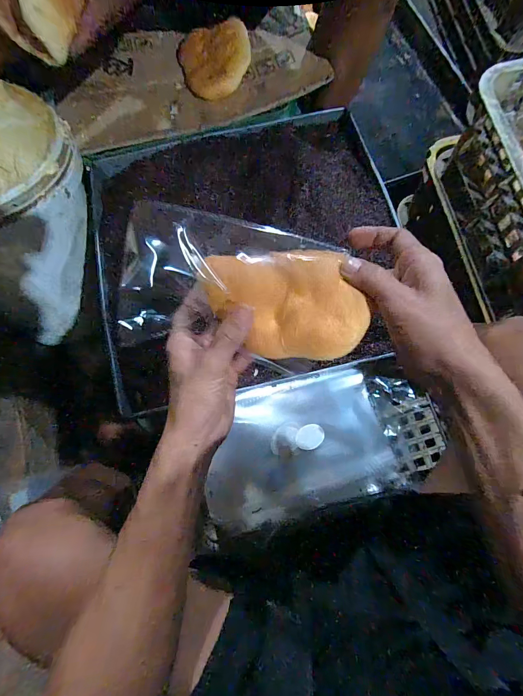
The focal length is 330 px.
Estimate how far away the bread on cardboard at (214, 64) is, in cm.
58.1
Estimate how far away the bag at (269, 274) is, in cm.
27.1
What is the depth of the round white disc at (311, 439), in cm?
42.8
